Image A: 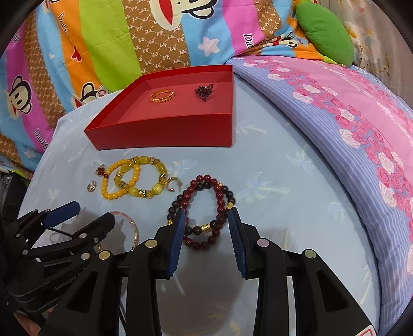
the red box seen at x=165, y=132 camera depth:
196 mm.
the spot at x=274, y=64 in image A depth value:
328 mm.
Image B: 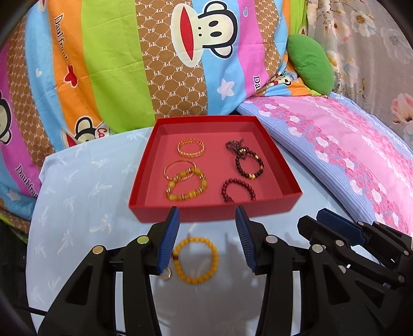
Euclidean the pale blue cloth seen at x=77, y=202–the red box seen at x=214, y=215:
276 mm.
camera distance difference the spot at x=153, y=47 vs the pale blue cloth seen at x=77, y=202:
39 mm.
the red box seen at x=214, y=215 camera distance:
208 mm.
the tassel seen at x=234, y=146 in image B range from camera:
339 mm.
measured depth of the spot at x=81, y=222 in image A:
158 mm.
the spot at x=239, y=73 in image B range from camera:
401 mm.
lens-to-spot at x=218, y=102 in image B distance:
416 mm.
